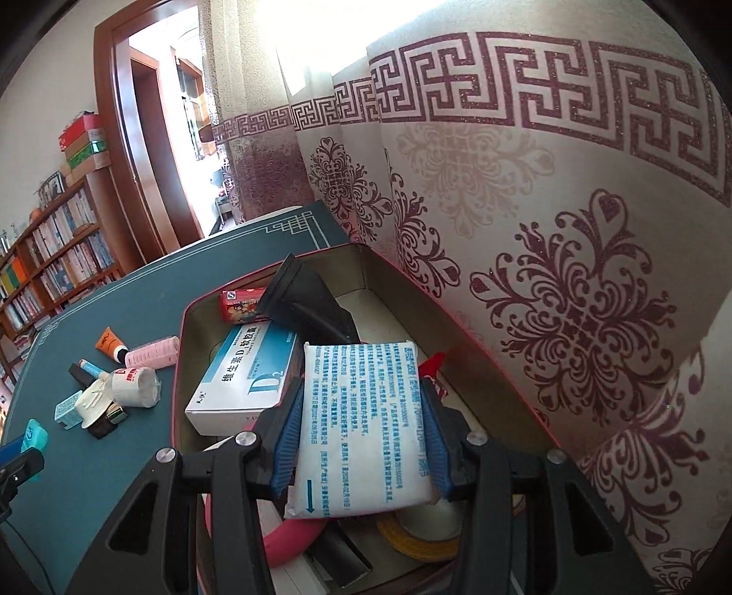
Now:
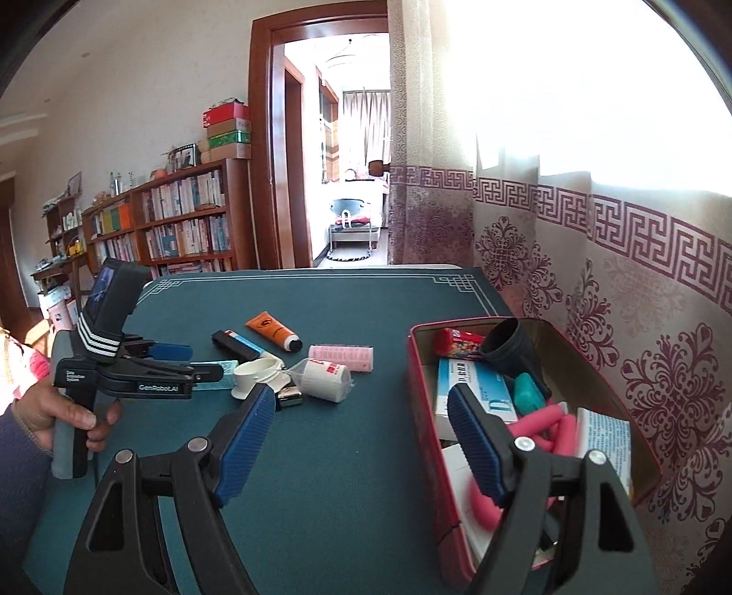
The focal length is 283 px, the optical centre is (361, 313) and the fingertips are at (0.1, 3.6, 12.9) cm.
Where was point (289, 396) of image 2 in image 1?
[115, 413]
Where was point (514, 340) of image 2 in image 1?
[276, 285]
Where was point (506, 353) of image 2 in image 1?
[270, 304]
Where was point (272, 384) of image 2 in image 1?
[99, 406]
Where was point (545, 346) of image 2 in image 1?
[377, 277]
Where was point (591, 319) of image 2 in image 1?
[407, 226]
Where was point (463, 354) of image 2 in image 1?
[250, 316]
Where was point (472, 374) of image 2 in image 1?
[258, 341]
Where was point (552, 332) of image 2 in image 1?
[370, 256]
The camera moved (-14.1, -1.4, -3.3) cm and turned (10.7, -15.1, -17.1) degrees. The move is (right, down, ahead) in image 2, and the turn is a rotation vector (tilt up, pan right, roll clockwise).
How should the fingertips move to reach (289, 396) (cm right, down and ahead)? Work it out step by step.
In image 1: (115, 413)
Lens distortion: too large to triangulate
Depth ≈ 26.1 cm
Right of the camera ≈ -7.0 cm
Down from the camera ≈ 8.1 cm
Offset = (right, down, depth) - fingertips = (-7.0, 8.1, 26.1) - (0.1, 3.6, 12.9) = (-7.1, 4.5, 13.2) cm
Between the fingers? no
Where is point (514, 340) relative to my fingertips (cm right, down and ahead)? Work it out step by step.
In image 1: (276, 285)
Lens distortion: too large to triangulate
Depth ≈ 22.5 cm
Right of the camera ≈ 13.7 cm
Down from the camera ≈ 2.4 cm
Offset = (right, down, depth) - fingertips = (13.7, 2.4, 22.5) - (0.1, 3.6, 12.9) = (13.6, -1.2, 9.6) cm
Between the fingers? no
